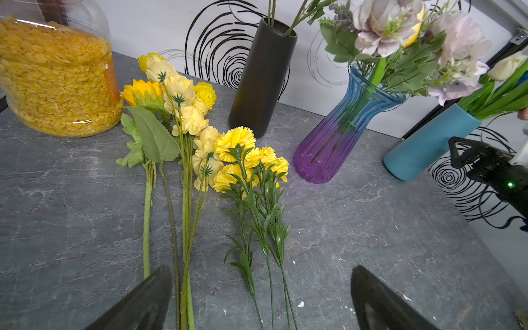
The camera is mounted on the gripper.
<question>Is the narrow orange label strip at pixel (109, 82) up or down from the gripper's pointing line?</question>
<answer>up</answer>
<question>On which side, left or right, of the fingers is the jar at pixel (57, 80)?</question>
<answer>left</answer>
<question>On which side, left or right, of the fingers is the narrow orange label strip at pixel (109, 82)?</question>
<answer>left</answer>
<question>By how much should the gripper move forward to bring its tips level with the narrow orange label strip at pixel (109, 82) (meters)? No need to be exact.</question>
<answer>0.25</answer>
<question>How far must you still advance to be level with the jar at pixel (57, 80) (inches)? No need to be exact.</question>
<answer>8</answer>
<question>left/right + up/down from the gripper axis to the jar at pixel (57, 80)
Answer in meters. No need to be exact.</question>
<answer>0.26 to the left / 0.07 up</answer>
